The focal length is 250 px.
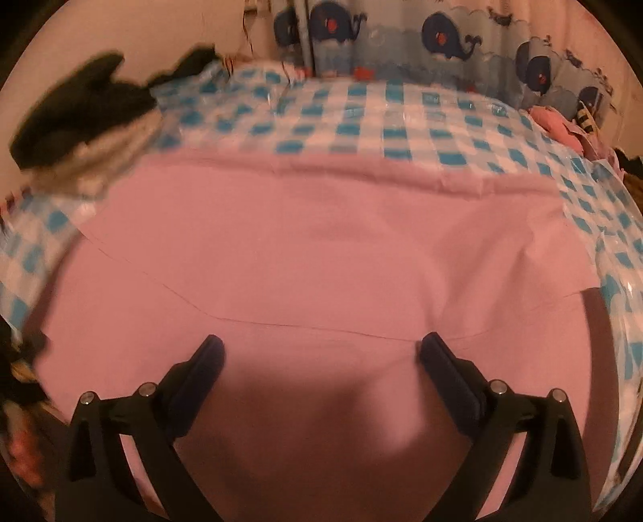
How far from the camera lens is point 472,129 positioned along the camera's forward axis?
0.497 metres

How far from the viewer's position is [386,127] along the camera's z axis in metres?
0.534

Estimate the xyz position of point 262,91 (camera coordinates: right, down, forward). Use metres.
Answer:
(-0.200, -0.586, 0.645)

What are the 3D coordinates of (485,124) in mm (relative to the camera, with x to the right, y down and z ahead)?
(461, -411, 502)

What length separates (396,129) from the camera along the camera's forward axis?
1.713ft

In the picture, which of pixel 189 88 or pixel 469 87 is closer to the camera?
pixel 189 88

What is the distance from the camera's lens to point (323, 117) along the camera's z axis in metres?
0.586

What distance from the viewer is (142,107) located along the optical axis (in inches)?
15.87

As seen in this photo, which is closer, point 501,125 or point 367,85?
point 501,125

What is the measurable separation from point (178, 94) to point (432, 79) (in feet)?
3.155

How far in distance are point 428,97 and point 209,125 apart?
65.8 cm

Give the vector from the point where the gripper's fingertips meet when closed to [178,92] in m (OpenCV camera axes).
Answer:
(-0.441, -0.571, 0.380)

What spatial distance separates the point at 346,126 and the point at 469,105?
420 millimetres

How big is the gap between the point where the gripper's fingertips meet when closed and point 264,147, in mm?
531

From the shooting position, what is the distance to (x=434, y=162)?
417 mm

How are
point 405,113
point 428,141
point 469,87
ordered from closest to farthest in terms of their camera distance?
point 428,141 < point 405,113 < point 469,87

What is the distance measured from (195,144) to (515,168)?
812 millimetres

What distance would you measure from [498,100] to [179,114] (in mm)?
1192

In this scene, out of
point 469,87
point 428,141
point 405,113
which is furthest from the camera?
point 469,87

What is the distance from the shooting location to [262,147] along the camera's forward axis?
0.529 m

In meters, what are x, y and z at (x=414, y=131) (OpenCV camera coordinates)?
(0.221, -0.336, 0.508)

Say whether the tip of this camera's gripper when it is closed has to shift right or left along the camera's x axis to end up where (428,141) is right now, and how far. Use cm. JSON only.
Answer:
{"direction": "right", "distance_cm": 23.8}

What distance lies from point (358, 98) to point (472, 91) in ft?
1.955

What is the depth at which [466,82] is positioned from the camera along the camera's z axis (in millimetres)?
693

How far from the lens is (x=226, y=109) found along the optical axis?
599 millimetres

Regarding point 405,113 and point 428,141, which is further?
point 405,113
